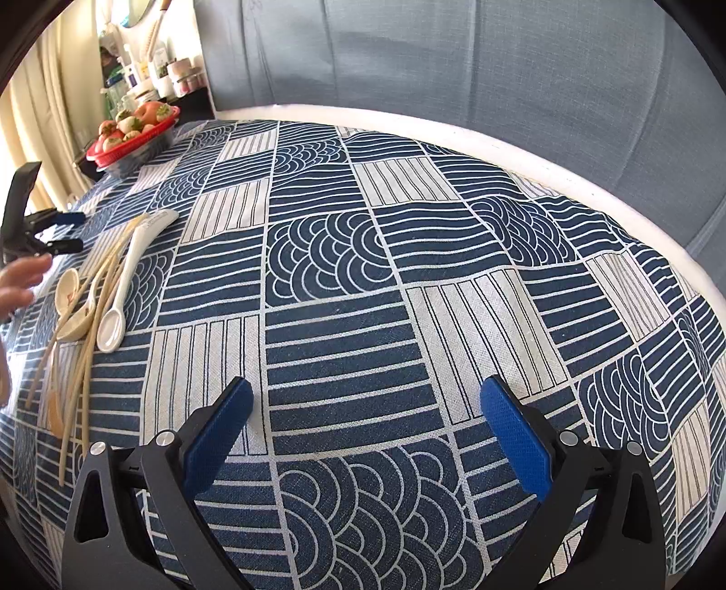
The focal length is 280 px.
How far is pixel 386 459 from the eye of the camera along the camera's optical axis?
96mm

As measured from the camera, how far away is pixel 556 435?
6.3 cm

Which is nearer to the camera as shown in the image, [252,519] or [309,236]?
[252,519]

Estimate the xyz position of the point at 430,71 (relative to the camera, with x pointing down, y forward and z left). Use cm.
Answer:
(-27.0, 23.7, -8.0)

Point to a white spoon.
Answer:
(119,304)

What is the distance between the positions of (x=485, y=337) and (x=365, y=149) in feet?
0.708

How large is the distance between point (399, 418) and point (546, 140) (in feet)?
1.042

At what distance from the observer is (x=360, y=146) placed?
252mm

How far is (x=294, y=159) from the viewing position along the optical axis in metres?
0.242

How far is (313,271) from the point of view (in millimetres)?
154

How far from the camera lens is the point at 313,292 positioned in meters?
0.145

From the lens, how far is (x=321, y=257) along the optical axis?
0.160 m

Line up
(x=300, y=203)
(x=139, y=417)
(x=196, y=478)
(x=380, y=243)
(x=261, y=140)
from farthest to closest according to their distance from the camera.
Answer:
(x=261, y=140) > (x=300, y=203) > (x=380, y=243) > (x=139, y=417) > (x=196, y=478)

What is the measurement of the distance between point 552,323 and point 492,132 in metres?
0.252

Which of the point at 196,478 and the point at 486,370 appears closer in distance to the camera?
the point at 196,478

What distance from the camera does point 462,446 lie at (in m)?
0.097

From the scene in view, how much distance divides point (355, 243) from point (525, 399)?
0.127 metres

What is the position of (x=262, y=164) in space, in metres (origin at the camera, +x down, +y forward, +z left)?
(-0.136, 0.241, 0.099)
